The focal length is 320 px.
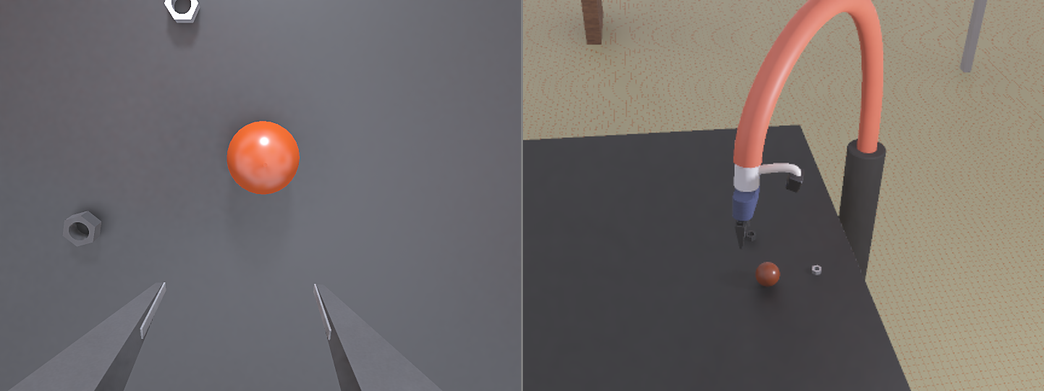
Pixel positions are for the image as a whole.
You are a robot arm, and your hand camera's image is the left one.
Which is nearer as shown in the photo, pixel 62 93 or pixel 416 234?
pixel 62 93

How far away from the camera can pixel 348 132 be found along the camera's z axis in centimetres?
20.8

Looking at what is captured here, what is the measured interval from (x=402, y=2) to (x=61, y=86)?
0.210 meters

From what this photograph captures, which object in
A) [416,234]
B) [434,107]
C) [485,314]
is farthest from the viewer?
[485,314]

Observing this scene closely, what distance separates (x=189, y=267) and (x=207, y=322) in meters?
0.048

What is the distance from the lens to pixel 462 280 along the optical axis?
24.4cm

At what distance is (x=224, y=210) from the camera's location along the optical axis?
0.718 feet

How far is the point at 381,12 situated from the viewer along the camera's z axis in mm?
189

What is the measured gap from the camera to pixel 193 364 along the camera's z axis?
0.831 ft

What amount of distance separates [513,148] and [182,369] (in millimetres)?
292

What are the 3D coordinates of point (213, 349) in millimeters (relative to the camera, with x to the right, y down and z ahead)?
(-37, 121, 250)

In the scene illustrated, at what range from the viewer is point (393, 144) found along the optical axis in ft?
0.695

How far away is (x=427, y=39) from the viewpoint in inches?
7.67

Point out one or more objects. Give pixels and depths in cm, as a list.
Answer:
- nut [76,234]: 21.3 cm
- ball [262,157]: 16.7 cm

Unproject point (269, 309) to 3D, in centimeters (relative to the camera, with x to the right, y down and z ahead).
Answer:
(0.7, 8.7, 24.3)

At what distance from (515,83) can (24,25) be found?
0.301 metres

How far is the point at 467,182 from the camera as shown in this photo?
0.729ft

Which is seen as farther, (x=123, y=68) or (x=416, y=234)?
(x=416, y=234)
